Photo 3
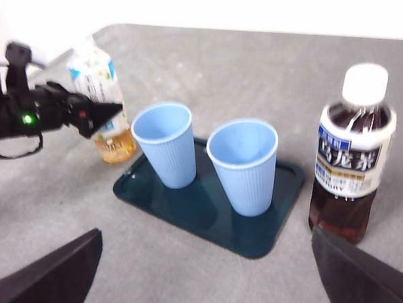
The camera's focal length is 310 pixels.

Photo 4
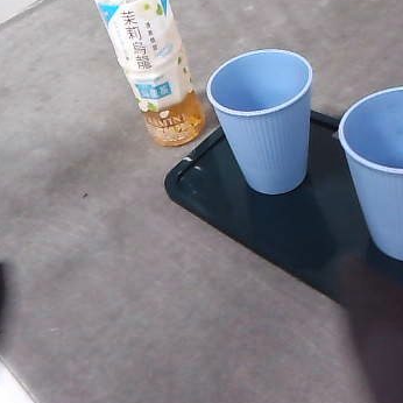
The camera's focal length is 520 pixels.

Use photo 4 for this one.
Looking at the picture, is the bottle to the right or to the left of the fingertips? left
